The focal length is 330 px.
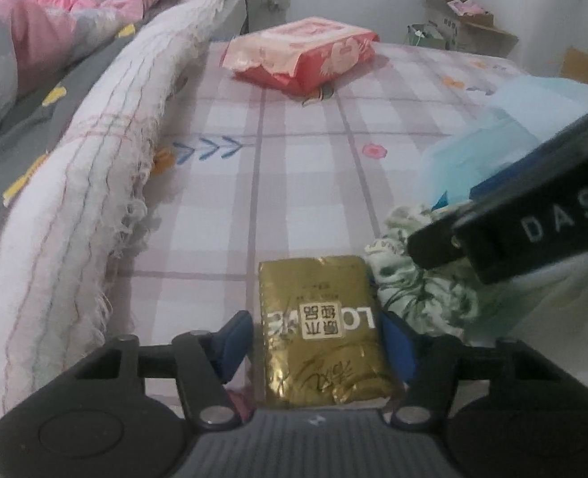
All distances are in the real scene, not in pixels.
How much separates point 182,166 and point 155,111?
0.169 ft

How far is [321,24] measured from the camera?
36.7 cm

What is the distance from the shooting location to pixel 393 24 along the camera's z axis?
5.037 ft

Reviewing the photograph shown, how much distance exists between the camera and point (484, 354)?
0.264ft

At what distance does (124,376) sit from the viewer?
0.070 m

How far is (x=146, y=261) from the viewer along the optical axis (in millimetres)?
188

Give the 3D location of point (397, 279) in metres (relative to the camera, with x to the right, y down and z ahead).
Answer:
(0.046, 0.018, 0.144)

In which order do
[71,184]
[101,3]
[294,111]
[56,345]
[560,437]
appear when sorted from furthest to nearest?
[101,3] > [294,111] > [71,184] > [56,345] > [560,437]

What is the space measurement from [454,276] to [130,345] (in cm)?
12.7

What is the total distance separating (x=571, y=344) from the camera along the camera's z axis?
0.338 feet

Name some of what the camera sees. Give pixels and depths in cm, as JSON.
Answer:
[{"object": "red tissue pack", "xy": [302, 54], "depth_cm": 29.7}, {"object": "gold tissue packet", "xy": [319, 332], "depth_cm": 12.9}, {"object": "bed", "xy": [313, 150], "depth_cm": 26.5}]

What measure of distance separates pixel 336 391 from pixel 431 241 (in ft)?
0.221

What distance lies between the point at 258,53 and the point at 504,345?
35.1 centimetres

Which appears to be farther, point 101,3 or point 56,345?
point 101,3

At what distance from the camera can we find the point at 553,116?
14.4cm

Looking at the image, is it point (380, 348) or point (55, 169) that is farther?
point (55, 169)

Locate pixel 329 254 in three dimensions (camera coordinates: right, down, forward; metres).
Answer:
(0.021, 0.009, 0.198)

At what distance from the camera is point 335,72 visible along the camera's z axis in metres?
0.343
